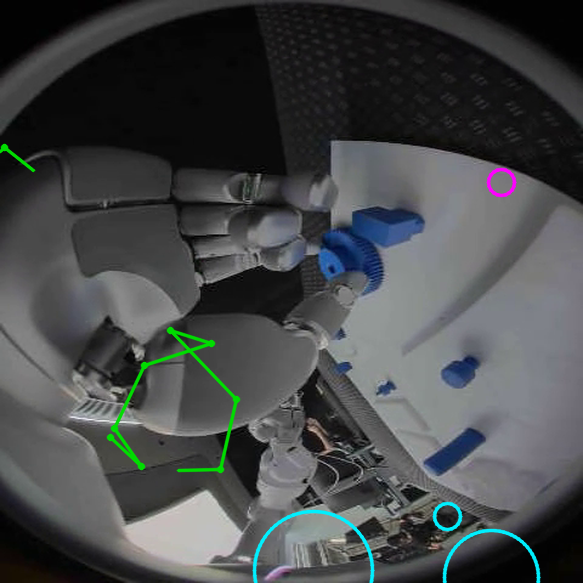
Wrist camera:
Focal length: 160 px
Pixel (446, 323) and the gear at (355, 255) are 6.9 cm apart.
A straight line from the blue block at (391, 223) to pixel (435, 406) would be 16.4 cm long.
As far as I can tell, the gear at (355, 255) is 11.6 cm from the camera.
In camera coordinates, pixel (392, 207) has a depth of 8.4 cm.
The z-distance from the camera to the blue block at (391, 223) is 6.3 cm.
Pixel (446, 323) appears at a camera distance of 8.3 cm.
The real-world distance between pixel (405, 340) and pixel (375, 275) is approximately 6.4 cm.
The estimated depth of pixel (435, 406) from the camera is 10.8 cm.
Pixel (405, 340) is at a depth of 12.5 cm.
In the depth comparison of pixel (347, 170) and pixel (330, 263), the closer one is pixel (347, 170).
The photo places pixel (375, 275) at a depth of 11.4 cm.
